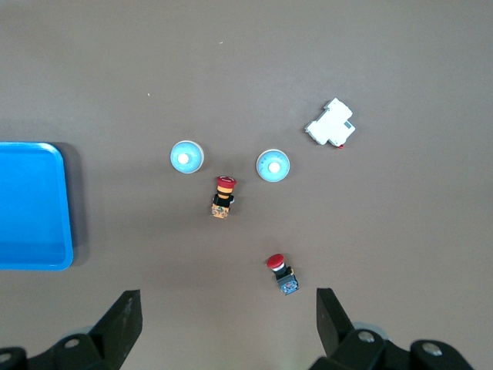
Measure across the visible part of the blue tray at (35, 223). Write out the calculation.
True span ≈ 26.2 cm
Edge pixels: (36, 142), (36, 269)
Span in pixels = 269 − 142 = 127 px
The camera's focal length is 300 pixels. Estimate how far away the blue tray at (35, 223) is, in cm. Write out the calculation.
Depth = focal length × true span ÷ span in pixels = 300 × 26.2 ÷ 127 = 61.9 cm
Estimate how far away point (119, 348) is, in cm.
12.6
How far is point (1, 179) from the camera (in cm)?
60.6
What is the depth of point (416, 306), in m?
0.636
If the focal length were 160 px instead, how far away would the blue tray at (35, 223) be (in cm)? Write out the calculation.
Depth = focal length × true span ÷ span in pixels = 160 × 26.2 ÷ 127 = 33.0 cm
